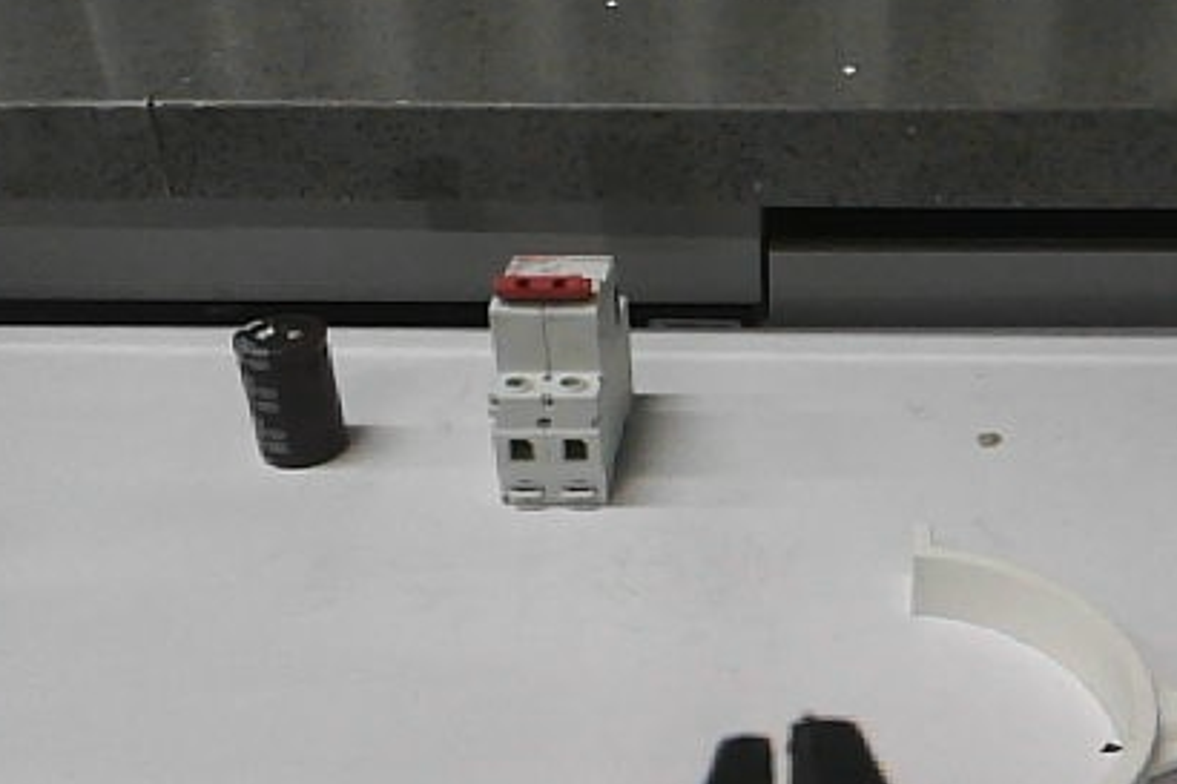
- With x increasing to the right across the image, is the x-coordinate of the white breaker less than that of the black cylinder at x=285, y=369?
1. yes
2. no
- 2. no
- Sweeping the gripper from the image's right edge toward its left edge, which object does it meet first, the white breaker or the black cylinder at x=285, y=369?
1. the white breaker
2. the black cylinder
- 1. the white breaker
